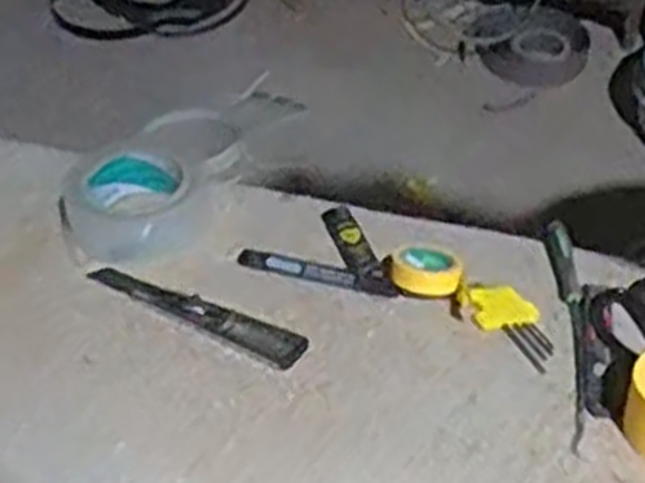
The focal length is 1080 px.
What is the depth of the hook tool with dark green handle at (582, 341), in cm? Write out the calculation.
Edge pixels: (554, 220), (586, 460)
True span parallel to the image plane ≈ 18.1 cm
Apparent span = sqrt((586 - 554)^2 + (460 - 220)^2) = 242 px
Depth = focal length * true span / apparent span = 1080 * 18.1 / 242 = 80.8 cm
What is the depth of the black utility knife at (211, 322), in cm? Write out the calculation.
Edge pixels: (97, 270), (301, 357)
True span parallel to the image plane ≈ 16.9 cm
Apparent span = sqrt((301 - 97)^2 + (357 - 270)^2) = 222 px
Depth = focal length * true span / apparent span = 1080 * 16.9 / 222 = 82.2 cm
